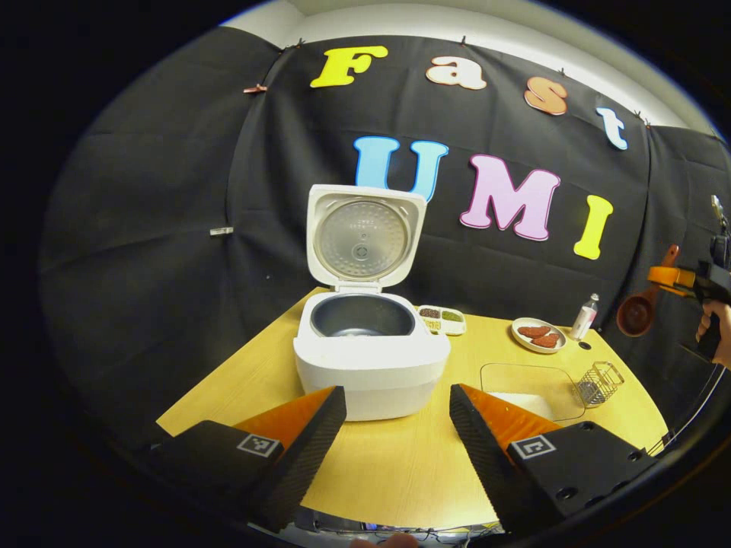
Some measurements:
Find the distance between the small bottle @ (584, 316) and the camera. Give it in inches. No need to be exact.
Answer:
23
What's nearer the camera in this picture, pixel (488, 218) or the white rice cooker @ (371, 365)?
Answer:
white rice cooker @ (371, 365)
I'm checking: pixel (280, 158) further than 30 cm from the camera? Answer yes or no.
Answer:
Yes.
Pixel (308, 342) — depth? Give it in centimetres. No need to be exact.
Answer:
31
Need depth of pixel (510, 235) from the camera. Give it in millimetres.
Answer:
731
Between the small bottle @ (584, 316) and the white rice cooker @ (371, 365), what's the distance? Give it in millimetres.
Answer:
811
